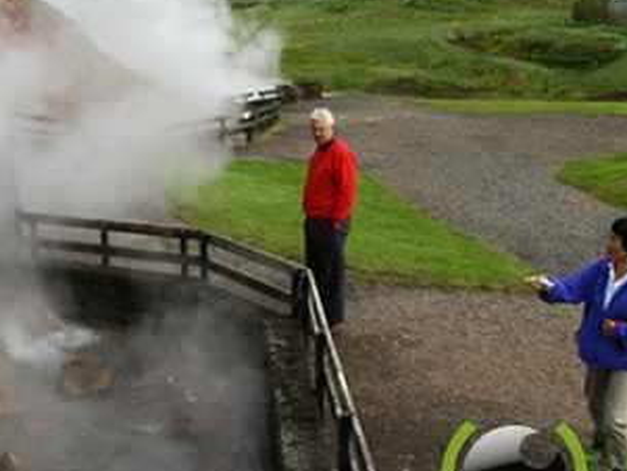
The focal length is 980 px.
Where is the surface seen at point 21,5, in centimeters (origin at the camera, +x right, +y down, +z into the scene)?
(-546, -433, 1776)

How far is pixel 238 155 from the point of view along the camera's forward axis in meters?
23.9

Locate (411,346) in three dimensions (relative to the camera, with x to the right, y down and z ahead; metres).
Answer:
(1.02, 1.18, 10.72)

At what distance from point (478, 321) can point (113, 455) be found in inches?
187

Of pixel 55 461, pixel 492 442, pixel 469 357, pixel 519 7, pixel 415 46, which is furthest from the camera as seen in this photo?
pixel 415 46

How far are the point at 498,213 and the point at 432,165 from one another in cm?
534

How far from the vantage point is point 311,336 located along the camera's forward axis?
9.81 metres

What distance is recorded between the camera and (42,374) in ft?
34.8

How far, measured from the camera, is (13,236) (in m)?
12.9

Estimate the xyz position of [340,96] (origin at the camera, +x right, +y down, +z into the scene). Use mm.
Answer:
(1020, -5406, 38547)

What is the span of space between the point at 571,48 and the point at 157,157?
35.0ft

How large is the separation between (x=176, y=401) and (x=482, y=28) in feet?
37.5

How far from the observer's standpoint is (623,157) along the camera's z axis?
2162cm

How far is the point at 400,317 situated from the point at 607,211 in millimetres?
6948

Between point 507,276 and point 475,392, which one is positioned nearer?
point 475,392

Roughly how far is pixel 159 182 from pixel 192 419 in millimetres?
9703

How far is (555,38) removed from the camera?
41.2ft

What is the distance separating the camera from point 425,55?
3878cm

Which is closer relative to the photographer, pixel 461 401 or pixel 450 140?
pixel 461 401

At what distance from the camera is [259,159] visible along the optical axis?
911 inches

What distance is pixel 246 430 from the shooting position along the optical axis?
942cm

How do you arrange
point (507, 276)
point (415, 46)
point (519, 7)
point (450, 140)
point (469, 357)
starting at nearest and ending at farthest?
point (469, 357) → point (507, 276) → point (519, 7) → point (450, 140) → point (415, 46)

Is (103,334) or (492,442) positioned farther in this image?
(103,334)
